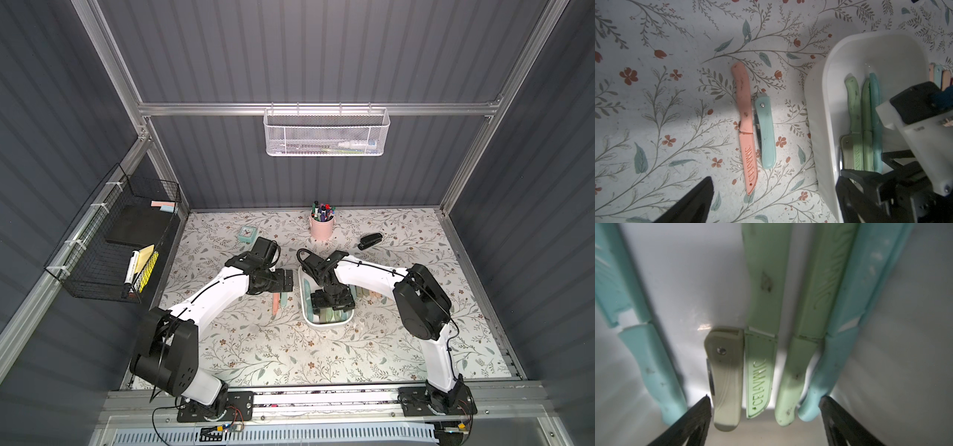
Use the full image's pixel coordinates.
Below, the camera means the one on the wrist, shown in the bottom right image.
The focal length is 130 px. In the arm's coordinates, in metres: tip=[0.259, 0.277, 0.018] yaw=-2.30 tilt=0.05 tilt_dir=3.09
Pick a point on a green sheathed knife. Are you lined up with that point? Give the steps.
Green sheathed knife: pixel (760, 377)
Going straight down, the gripper lands at: (769, 403)
Error right in the picture ≈ -0.007 m
Error up in the picture ≈ 0.027 m
Picture right, in the arm's axes = (cos(yaw), sin(yaw)) = (cos(-2.30), sin(-2.30)) = (-0.666, -0.746)
Picture up, in the arm's axes = (-sin(yaw), cos(yaw)) = (0.746, -0.666)
Move = error right * picture right + error up * picture up = -0.007 * (-0.666, -0.746) + 0.027 * (0.746, -0.666) = (0.025, -0.013) m
New position = tip + move = (0.259, 0.277) + (0.025, -0.013) = (0.284, 0.264) m
Length of the move = sqrt(0.025^2 + (-0.013)^2) = 0.028 m
Lined up (within 0.02 m)? 0.028 >= 0.02, so no
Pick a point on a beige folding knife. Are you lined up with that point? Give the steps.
Beige folding knife: pixel (726, 386)
Going straight down, the gripper lands at: (769, 403)
Error right in the picture ≈ -0.028 m
Error up in the picture ≈ 0.024 m
Picture right, in the arm's axes = (cos(yaw), sin(yaw)) = (cos(-2.30), sin(-2.30)) = (-0.666, -0.746)
Picture up, in the arm's axes = (-sin(yaw), cos(yaw)) = (0.746, -0.666)
Move = error right * picture right + error up * picture up = -0.028 * (-0.666, -0.746) + 0.024 * (0.746, -0.666) = (0.037, 0.005) m
New position = tip + move = (0.259, 0.277) + (0.037, 0.005) = (0.296, 0.282) m
Length of the move = sqrt(0.037^2 + 0.005^2) = 0.037 m
Lined up (within 0.02 m)? 0.037 >= 0.02, so no
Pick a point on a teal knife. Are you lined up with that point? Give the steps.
Teal knife: pixel (652, 365)
Going straight down, the gripper lands at: (769, 403)
Error right in the picture ≈ -0.070 m
Error up in the picture ≈ 0.037 m
Picture right, in the arm's axes = (cos(yaw), sin(yaw)) = (cos(-2.30), sin(-2.30)) = (-0.666, -0.746)
Picture up, in the arm's axes = (-sin(yaw), cos(yaw)) = (0.746, -0.666)
Move = error right * picture right + error up * picture up = -0.070 * (-0.666, -0.746) + 0.037 * (0.746, -0.666) = (0.074, 0.028) m
New position = tip + move = (0.259, 0.277) + (0.074, 0.028) = (0.333, 0.305) m
Length of the move = sqrt(0.074^2 + 0.028^2) = 0.079 m
Lined up (within 0.02 m)? 0.079 >= 0.02, so no
